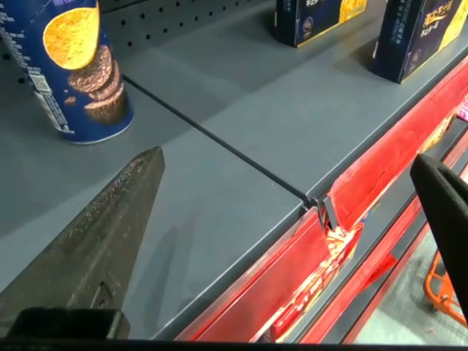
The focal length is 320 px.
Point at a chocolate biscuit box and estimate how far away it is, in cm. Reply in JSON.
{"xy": [423, 22], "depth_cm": 30.7}
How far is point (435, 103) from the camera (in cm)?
33.6
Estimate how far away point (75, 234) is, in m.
0.083
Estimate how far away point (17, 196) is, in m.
0.229
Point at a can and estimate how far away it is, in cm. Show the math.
Position in the image: (53, 35)
Endpoints: (29, 79), (105, 34)
Apparent size = √((105 - 29)² + (79 - 34)²) = 88 px
Real size ≈ 6.2 cm
Distance = focal length × real size / apparent size = 320 × 6.2 / 88 = 22.5 cm
